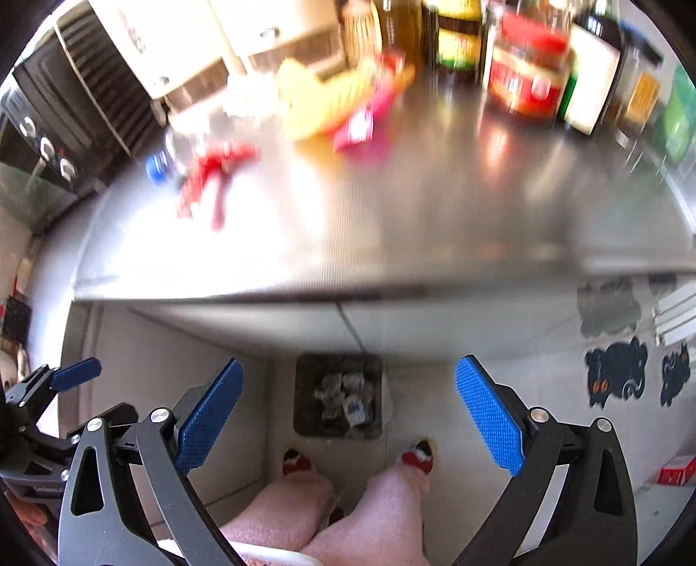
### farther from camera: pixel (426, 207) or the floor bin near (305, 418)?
the floor bin near (305, 418)

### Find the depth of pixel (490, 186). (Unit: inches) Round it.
roughly 7in

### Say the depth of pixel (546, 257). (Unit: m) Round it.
roughly 0.14m

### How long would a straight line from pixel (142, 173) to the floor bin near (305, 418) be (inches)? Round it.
roughly 24in

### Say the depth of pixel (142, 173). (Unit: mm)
roughly 281mm

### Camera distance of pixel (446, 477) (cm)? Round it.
roughly 70cm

